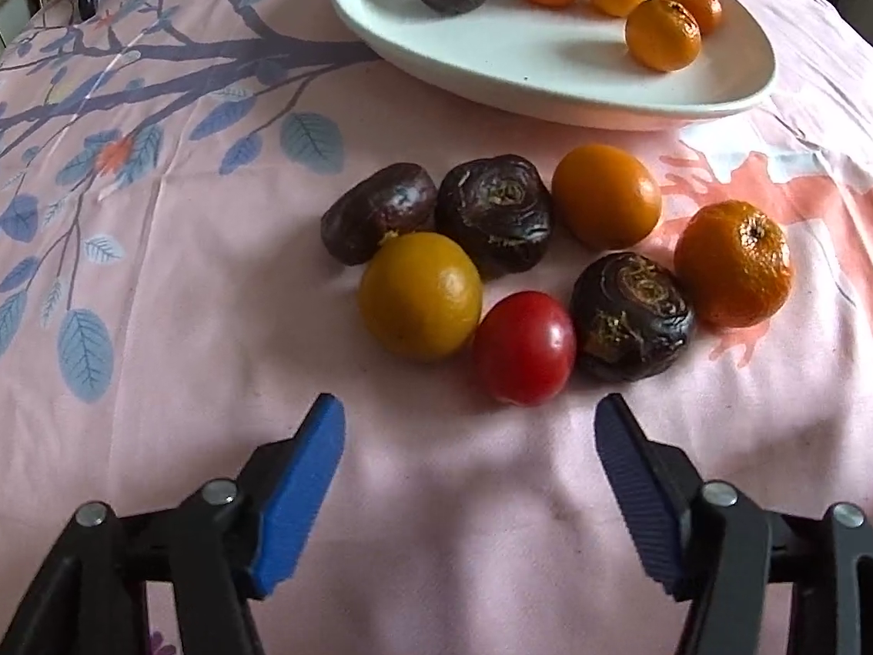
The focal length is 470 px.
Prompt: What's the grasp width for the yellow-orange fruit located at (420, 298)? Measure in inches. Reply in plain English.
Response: The width of the yellow-orange fruit located at (420, 298) is 1.3 in.

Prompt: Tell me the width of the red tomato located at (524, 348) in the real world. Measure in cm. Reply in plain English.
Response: Edge to edge, the red tomato located at (524, 348) spans 2.8 cm.

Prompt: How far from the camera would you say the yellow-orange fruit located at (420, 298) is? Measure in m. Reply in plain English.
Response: The range from the camera to the yellow-orange fruit located at (420, 298) is 0.121 m.

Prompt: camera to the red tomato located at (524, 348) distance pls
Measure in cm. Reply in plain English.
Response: The distance between the lens and the red tomato located at (524, 348) is 12.2 cm.

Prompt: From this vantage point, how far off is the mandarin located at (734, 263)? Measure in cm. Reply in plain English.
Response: From the viewpoint of this photo, the mandarin located at (734, 263) is 13.3 cm away.

